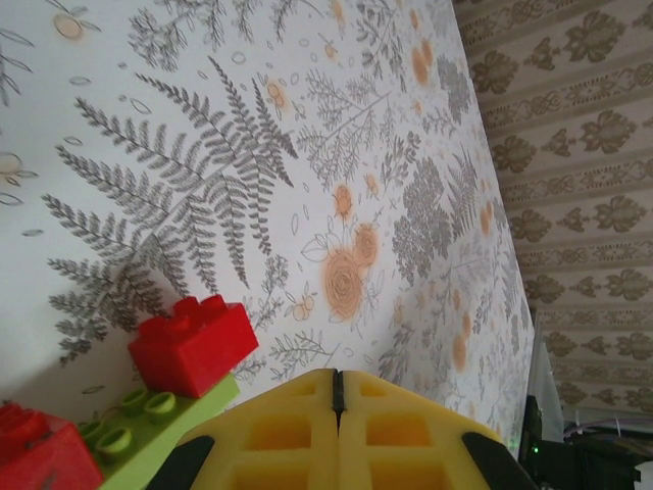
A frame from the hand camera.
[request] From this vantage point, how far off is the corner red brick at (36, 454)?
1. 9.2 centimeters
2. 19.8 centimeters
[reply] 1
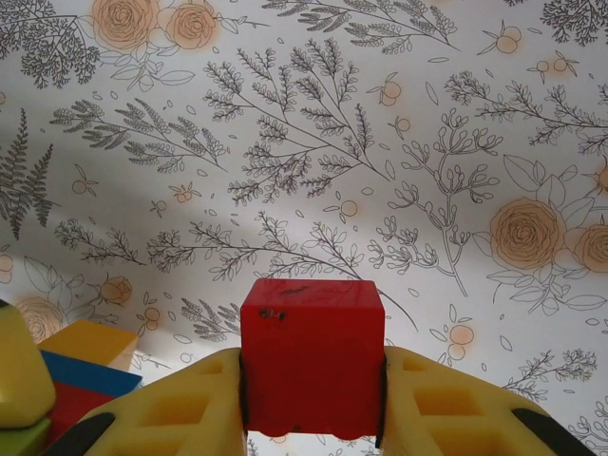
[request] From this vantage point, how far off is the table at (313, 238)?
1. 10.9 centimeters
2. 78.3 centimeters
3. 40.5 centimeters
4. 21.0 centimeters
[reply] 4
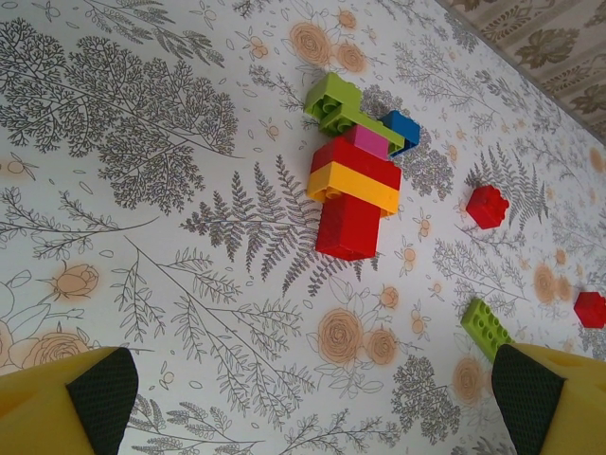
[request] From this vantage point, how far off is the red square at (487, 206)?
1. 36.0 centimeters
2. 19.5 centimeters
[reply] 1
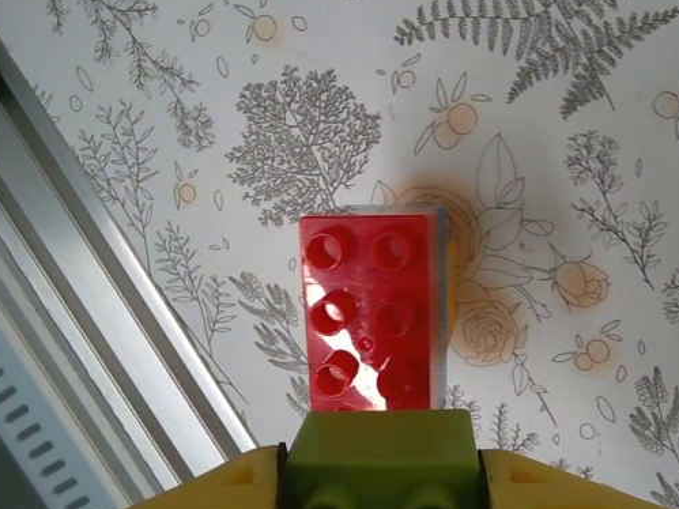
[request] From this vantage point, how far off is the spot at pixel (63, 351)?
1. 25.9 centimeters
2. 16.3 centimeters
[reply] 1
